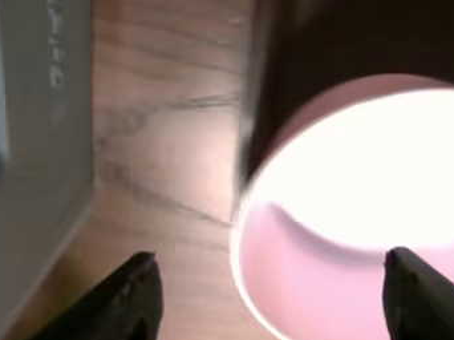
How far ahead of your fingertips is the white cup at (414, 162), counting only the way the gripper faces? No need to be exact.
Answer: Approximately 3 inches.
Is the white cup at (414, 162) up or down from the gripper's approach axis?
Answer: Down.
